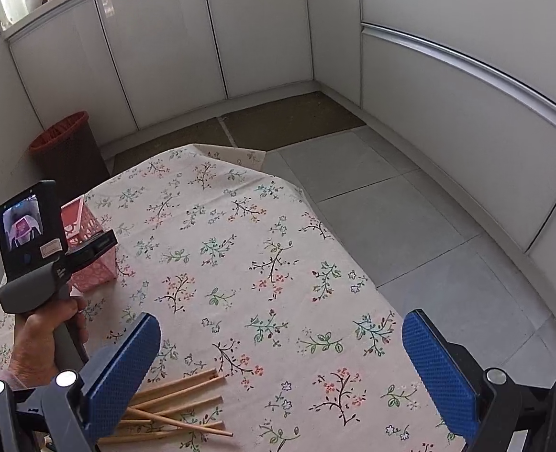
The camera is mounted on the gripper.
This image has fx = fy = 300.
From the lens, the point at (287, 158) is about 95.4cm away.
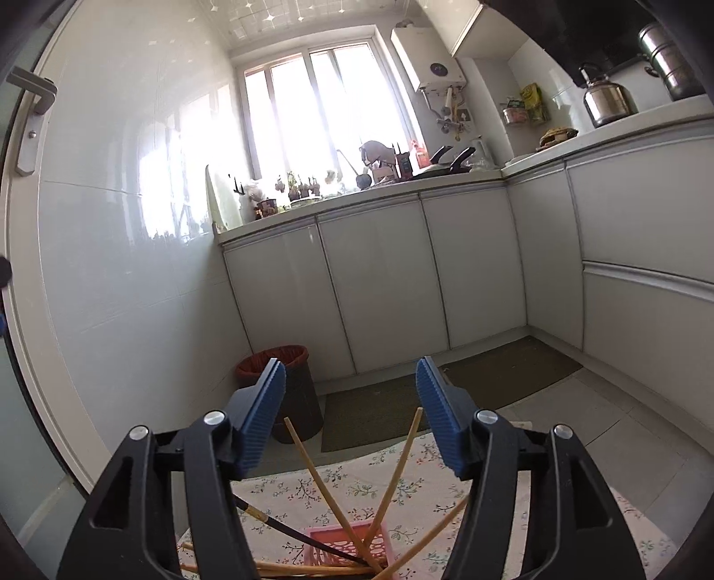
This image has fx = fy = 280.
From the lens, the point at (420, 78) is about 123.3cm away.
